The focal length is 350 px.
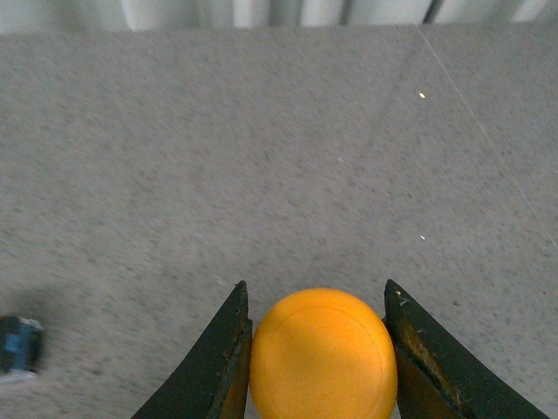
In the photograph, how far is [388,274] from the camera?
0.831 ft

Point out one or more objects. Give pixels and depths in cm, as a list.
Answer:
- yellow cap (323,354): 7.8 cm

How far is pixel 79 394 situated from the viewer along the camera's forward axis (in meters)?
0.194

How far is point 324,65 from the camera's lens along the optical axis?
0.382m

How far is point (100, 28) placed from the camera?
0.375 meters

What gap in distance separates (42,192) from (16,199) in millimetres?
18

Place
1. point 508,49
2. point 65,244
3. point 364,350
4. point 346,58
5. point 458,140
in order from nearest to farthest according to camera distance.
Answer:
point 364,350, point 65,244, point 458,140, point 346,58, point 508,49

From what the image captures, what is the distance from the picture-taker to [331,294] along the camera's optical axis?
8.7 centimetres

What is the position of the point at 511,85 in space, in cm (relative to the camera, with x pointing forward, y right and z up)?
(39.4, 26.6, 14.7)

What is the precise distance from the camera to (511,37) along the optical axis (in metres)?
0.453

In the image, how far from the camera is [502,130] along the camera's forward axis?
1.154ft

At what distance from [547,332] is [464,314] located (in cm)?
6.0

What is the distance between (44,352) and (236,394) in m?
0.186

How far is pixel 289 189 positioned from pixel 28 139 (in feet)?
0.726

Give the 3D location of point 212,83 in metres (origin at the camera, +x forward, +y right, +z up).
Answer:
(0.347, -0.066, 0.131)

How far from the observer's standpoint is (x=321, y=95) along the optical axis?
0.354 meters

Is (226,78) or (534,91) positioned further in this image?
(534,91)

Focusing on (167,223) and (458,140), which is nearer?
(167,223)
